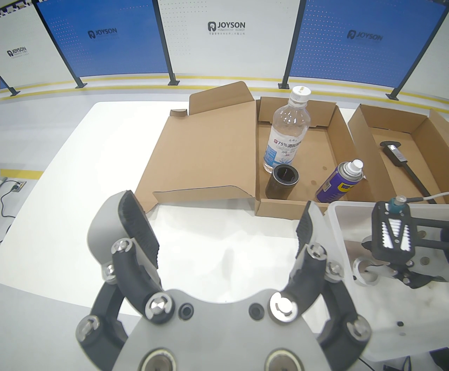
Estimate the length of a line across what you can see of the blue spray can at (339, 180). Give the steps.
Actual span ≈ 4.3 cm
Opposite edges: (332, 172), (348, 190)
Span in pixels = √((348 − 332)² + (190 − 172)²) = 24 px
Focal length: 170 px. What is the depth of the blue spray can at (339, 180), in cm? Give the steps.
Depth = focal length × actual span ÷ span in pixels = 170 × 4.3 ÷ 24 = 30.5 cm
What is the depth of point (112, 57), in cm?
209.2
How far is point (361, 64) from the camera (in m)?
1.812
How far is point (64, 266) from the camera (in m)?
0.306
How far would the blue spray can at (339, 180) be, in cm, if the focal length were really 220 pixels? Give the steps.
Depth = focal length × actual span ÷ span in pixels = 220 × 4.3 ÷ 24 = 39.4 cm
